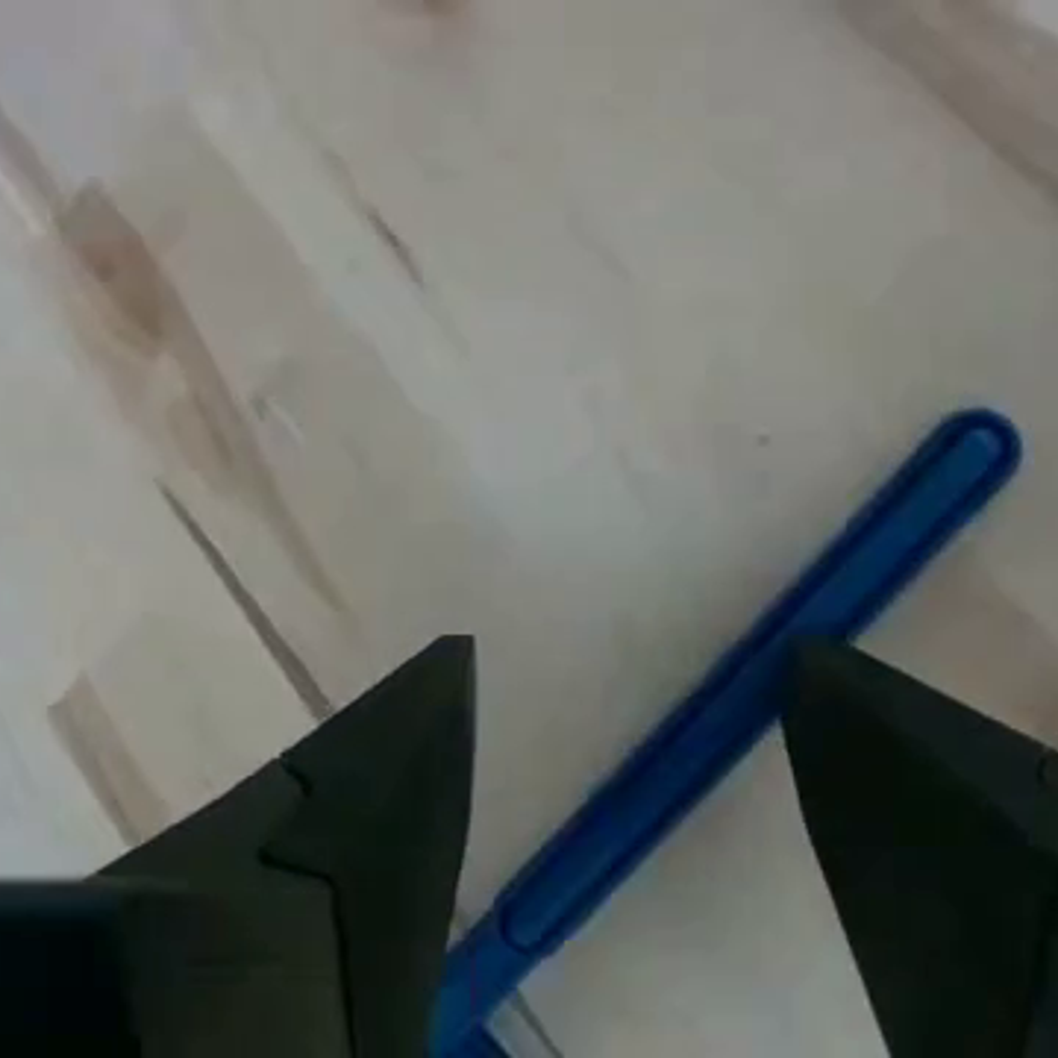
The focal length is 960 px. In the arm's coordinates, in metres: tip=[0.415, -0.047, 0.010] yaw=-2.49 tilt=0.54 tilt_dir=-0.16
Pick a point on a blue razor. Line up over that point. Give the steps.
Blue razor: pixel (803, 601)
Where the gripper would land: (690, 666)
Error right in the picture ≈ 0.015 m
Error up in the picture ≈ 0.008 m
Picture right, in the arm's axes = (cos(yaw), sin(yaw)) = (cos(-2.49), sin(-2.49)) = (-0.795, -0.606)
Picture up, in the arm's axes = (-sin(yaw), cos(yaw)) = (0.606, -0.795)
Move = error right · picture right + error up · picture up = 0.015 · (-0.795, -0.606) + 0.008 · (0.606, -0.795) = (-0.007, -0.015) m
Target = tip + move = (0.415, -0.047) + (-0.007, -0.015) = (0.408, -0.062) m
Length of the move = √((-0.007)² + (-0.015)²) = 0.017 m
Lined up before the move (within 0.02 m)? 0.017 < 0.02, so yes
